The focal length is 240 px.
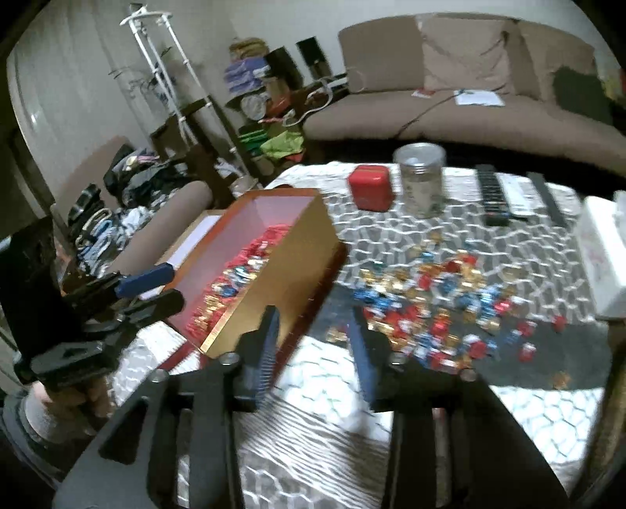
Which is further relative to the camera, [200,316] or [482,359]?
[200,316]

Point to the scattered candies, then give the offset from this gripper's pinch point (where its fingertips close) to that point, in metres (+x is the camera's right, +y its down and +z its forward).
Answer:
(442, 309), offset (0.166, 0.036, 0.140)

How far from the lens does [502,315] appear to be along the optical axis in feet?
0.748

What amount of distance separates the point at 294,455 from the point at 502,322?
30.0cm

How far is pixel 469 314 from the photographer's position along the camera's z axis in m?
0.246

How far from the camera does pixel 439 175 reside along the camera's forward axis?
334 mm

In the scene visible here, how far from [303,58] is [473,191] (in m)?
1.692

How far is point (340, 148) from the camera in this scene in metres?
1.151

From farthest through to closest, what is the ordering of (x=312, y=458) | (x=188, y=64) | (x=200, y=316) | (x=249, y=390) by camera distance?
1. (x=188, y=64)
2. (x=200, y=316)
3. (x=312, y=458)
4. (x=249, y=390)

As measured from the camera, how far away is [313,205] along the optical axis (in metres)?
0.303

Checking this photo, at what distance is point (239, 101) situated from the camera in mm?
1610

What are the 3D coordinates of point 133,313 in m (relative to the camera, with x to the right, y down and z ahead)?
(-0.115, 0.040, 0.122)

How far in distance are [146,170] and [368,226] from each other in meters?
1.064

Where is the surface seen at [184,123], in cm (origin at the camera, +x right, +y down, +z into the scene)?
(-64.0, -65.0, 97.0)

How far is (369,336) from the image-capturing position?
0.096 m

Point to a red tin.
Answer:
(371, 187)

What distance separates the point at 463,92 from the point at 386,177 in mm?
942

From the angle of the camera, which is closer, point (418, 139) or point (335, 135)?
point (418, 139)

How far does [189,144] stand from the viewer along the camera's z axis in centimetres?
115.6
